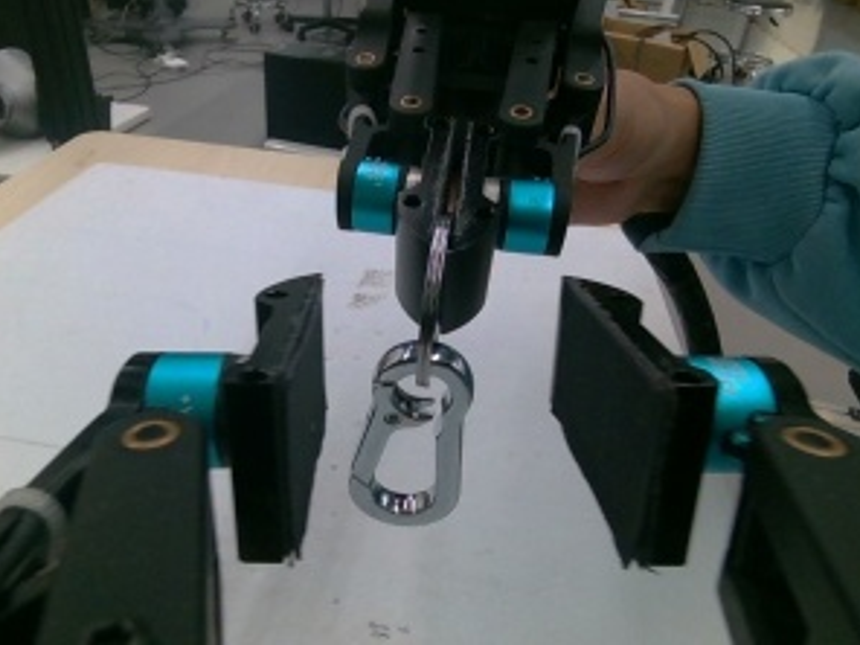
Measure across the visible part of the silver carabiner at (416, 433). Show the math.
Actual span: about 2.0 cm
Edges: (367, 427), (461, 440)
Span in pixels = sqrt((461 - 367)^2 + (440 - 427)^2) = 95 px
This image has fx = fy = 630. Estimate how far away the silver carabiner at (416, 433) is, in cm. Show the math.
Depth = focal length * actual span / span in pixels = 630 * 2.0 / 95 = 13.3 cm
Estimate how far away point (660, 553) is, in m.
0.074
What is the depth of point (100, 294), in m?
0.423
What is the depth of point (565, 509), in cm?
30.4
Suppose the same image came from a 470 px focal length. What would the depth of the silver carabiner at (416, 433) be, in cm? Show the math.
Depth = focal length * actual span / span in pixels = 470 * 2.0 / 95 = 9.9 cm
